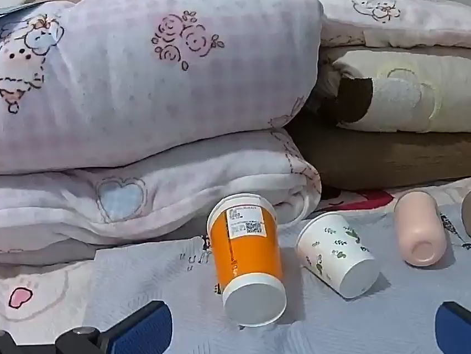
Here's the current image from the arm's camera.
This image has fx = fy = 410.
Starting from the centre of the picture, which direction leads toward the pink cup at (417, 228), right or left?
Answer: right
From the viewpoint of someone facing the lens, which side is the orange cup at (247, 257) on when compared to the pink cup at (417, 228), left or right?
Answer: right
